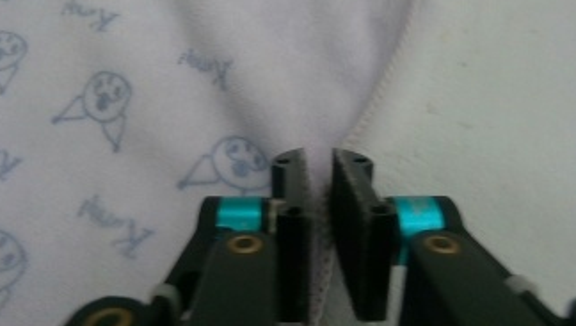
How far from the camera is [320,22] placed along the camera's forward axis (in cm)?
14.2

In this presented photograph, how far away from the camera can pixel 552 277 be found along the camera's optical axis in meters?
0.103

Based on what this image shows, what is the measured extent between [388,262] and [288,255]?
20 millimetres

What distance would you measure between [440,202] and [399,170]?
1.42 inches

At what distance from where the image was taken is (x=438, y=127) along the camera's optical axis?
122 millimetres

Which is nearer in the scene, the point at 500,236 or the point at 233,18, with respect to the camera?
the point at 500,236

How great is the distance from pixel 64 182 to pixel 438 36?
130 mm

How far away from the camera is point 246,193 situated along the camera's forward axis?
0.345ft

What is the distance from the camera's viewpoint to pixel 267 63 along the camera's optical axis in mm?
133

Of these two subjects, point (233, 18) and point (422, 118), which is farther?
point (233, 18)

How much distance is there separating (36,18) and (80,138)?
0.218ft

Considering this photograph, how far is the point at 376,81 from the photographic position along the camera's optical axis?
13.0cm

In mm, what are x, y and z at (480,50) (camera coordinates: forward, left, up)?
(133, -65, 38)

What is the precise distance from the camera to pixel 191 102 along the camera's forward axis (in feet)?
0.405

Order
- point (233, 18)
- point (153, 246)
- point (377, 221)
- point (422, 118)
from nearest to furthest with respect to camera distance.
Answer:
point (377, 221) < point (153, 246) < point (422, 118) < point (233, 18)

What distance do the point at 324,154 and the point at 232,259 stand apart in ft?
0.168

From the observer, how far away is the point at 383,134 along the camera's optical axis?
12.1 centimetres

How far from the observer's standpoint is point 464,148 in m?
0.118

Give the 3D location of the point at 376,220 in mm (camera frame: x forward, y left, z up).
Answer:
(75, -17, -11)

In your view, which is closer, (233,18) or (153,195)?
(153,195)

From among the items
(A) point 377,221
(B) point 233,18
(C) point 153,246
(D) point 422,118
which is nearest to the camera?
(A) point 377,221

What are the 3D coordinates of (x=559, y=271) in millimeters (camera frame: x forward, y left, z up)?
(103, -72, -29)
